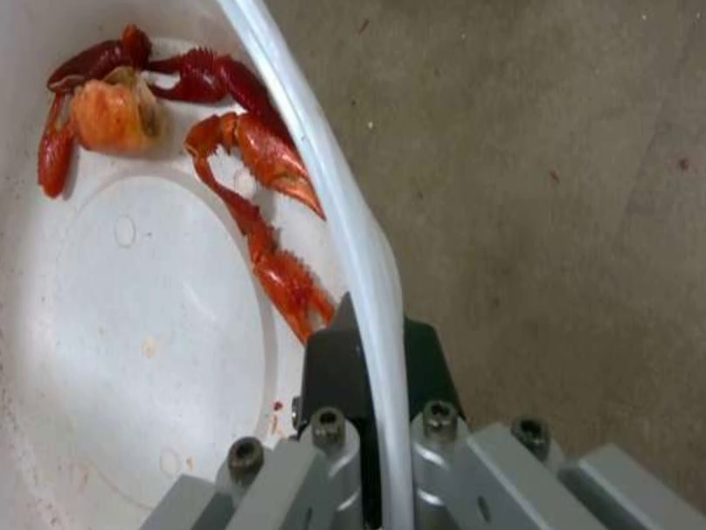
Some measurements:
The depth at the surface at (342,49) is 74 cm.
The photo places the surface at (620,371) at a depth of 66 cm.
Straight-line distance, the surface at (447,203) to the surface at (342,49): 27 cm.
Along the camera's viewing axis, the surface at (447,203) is 72 cm out.
